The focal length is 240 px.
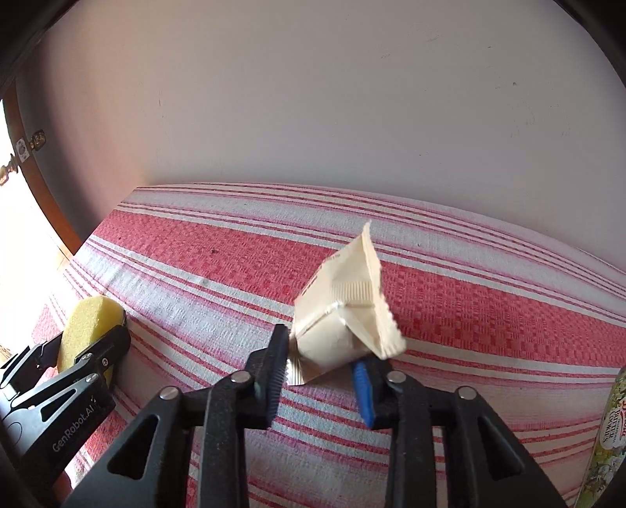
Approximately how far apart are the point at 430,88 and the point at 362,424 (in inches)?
8.70

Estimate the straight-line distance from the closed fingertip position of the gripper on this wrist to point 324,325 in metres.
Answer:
0.042

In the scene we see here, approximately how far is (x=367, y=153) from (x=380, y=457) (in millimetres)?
217

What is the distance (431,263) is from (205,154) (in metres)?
0.257

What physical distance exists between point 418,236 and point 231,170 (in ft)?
0.681

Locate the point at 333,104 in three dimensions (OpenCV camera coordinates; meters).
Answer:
(0.016, -0.135, 0.165)

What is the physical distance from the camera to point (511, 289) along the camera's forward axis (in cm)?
13.3

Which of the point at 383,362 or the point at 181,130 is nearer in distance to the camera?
the point at 383,362

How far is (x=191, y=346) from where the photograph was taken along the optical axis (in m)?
0.126

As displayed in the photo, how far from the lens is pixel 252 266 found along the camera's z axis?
163 mm

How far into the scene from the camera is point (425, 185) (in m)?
0.195

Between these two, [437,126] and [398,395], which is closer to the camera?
[398,395]

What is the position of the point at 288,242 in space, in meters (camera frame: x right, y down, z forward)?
(-0.019, -0.020, 0.176)

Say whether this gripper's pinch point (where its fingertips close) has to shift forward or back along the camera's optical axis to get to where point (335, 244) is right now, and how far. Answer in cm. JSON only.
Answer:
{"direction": "forward", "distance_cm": 4.2}

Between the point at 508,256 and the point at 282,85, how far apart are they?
9.37 inches

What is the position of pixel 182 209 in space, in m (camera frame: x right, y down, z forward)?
(-0.137, -0.062, 0.221)

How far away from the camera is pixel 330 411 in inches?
3.96

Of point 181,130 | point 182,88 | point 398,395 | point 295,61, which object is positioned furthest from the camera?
point 181,130

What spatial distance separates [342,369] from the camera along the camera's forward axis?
11.5 cm

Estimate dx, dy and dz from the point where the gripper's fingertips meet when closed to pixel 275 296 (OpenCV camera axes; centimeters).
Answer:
(-2.5, -1.9, 1.7)

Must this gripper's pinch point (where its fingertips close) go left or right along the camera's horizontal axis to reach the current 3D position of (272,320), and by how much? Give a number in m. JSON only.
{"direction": "left", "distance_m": 0.025}

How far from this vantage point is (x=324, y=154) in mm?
205

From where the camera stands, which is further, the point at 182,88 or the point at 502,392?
the point at 182,88

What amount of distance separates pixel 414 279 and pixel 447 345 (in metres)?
0.049

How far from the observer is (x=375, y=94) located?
148mm

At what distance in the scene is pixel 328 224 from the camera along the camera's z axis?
0.186 m

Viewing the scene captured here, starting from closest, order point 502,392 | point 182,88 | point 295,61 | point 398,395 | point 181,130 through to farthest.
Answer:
1. point 398,395
2. point 502,392
3. point 295,61
4. point 182,88
5. point 181,130
